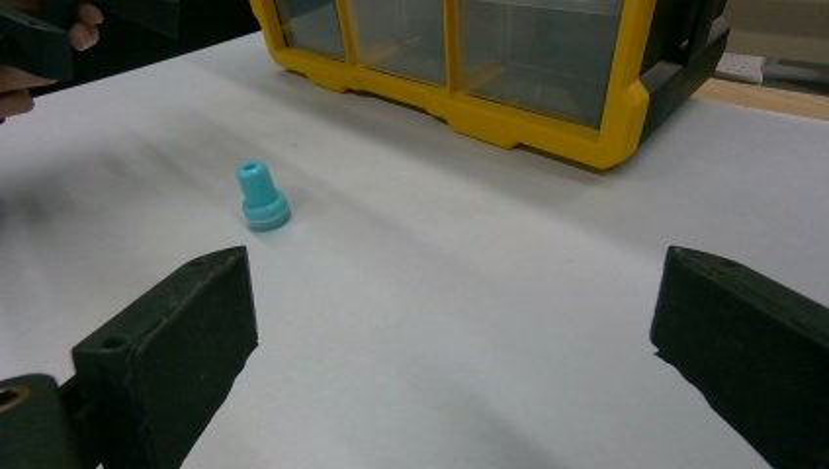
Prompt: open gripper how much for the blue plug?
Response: Somewhere near 0.8 inches.

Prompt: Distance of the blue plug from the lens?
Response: Around 9.6 inches.

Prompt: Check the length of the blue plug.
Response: 1.5 inches.

